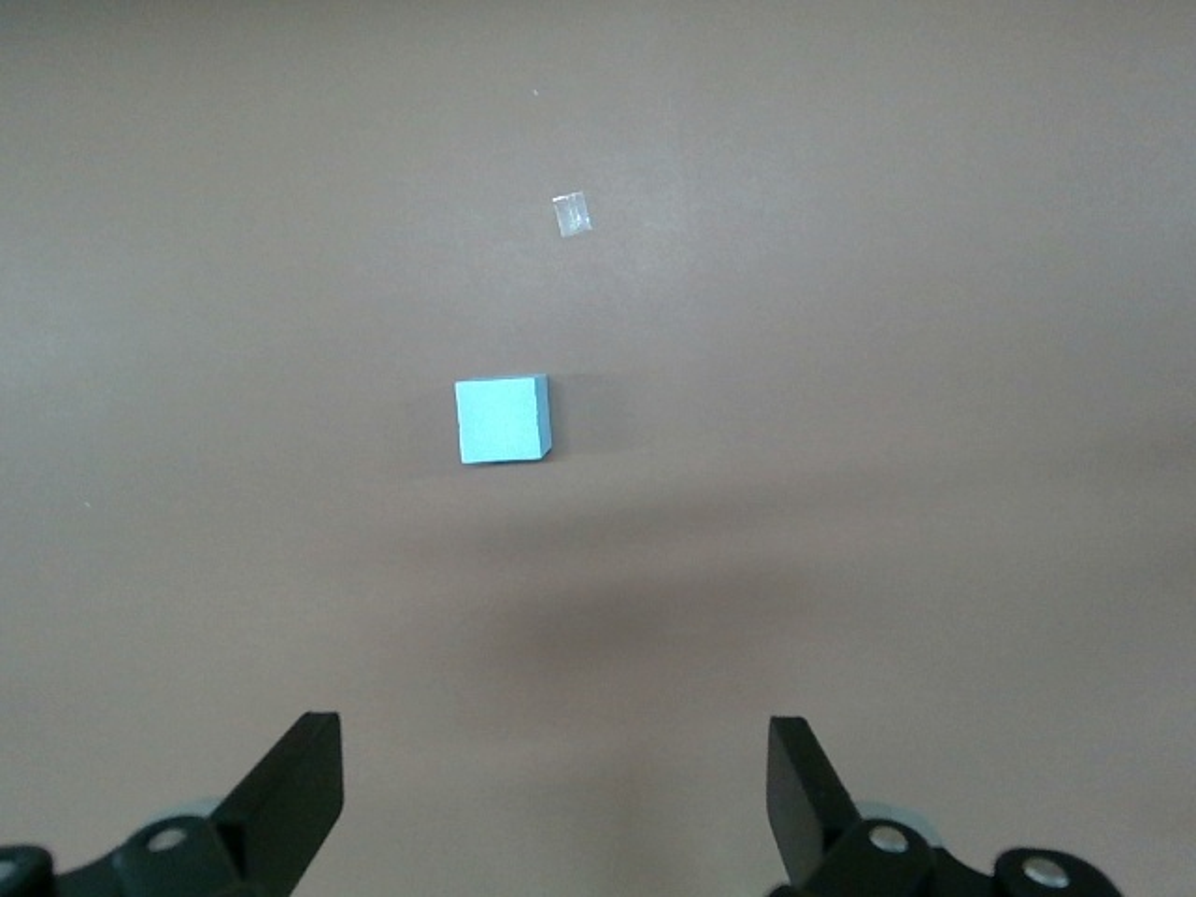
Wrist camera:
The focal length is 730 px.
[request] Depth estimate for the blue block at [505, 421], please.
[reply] The camera sees the blue block at [505, 421] at a depth of 54.4 centimeters.
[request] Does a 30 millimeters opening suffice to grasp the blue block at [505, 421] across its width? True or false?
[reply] False
